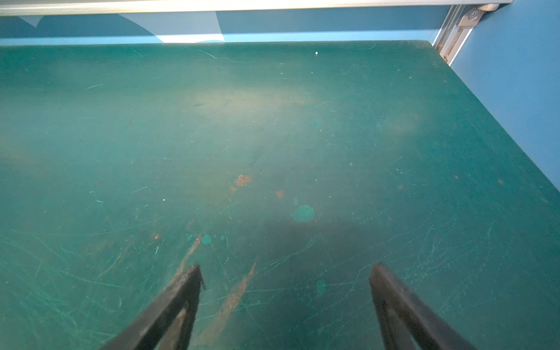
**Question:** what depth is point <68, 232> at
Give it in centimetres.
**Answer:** 18.0 centimetres

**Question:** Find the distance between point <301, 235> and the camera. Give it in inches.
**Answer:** 6.7 inches

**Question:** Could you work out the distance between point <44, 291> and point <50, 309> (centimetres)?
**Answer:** 1.6 centimetres

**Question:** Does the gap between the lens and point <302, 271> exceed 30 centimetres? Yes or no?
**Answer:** no

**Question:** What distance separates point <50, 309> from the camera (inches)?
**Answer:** 6.0 inches

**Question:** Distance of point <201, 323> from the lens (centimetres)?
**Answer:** 14.3 centimetres

